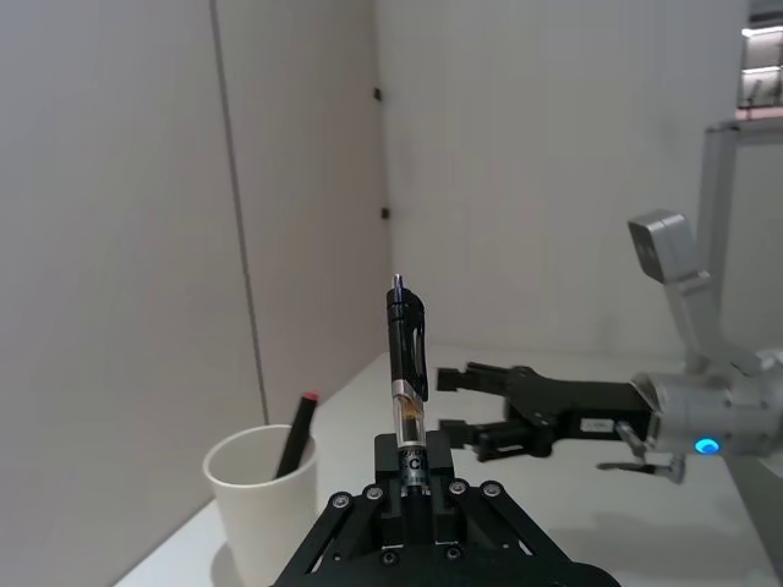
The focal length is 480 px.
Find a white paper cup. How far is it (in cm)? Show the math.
Location: (263, 495)
Endpoints: (222, 519), (316, 488)
Size in the image = √((316 − 222)² + (519 − 488)²) = 99 px
Real size ≈ 6.9 cm
Distance = focal length × real size ÷ size in the image = 480 × 6.9 ÷ 99 = 33.5 cm
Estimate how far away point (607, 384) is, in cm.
36.5
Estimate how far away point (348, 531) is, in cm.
13.5
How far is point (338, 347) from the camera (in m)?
0.731
